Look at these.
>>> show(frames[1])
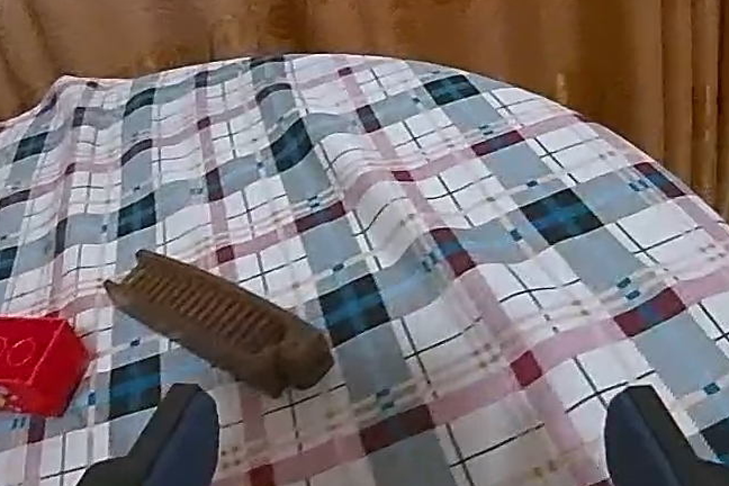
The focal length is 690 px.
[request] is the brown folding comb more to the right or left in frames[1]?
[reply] left
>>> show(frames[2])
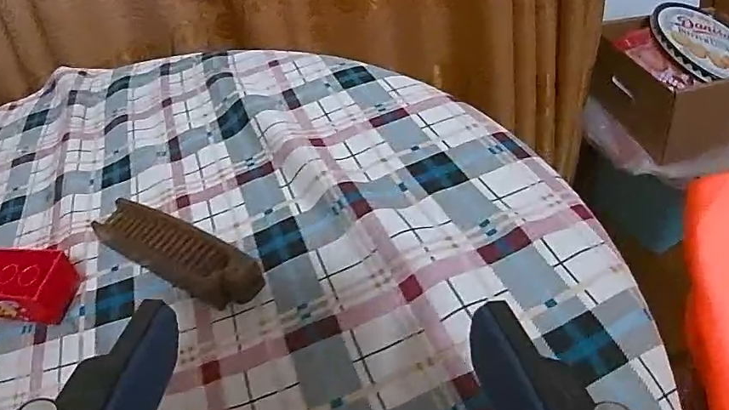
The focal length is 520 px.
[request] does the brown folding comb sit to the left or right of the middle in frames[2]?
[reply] left
